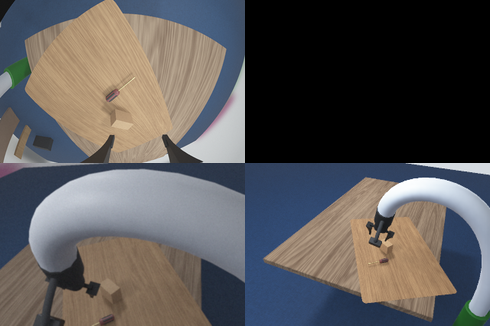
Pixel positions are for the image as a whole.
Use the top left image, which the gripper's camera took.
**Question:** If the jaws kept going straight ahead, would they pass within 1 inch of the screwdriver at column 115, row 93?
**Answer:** Nope

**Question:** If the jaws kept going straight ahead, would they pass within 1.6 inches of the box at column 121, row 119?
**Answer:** Nope

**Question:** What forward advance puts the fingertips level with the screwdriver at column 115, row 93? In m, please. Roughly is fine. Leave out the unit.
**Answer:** 0.14

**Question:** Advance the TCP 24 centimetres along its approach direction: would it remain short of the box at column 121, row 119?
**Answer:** Nope

